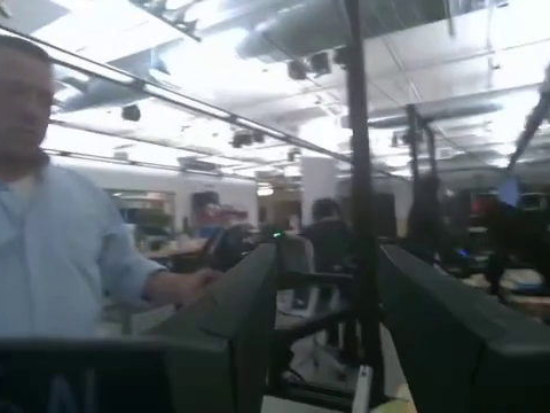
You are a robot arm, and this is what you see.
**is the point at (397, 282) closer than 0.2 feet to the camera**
no

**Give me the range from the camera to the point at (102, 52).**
11.0 feet

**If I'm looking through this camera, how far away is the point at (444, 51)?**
10.9 feet

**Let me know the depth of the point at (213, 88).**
13.4 feet

